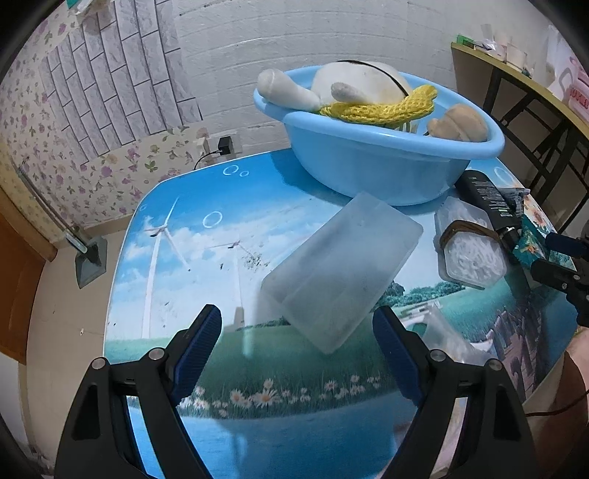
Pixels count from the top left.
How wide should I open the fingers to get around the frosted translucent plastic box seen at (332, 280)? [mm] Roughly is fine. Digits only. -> 72
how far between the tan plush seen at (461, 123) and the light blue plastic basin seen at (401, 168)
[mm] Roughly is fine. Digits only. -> 86
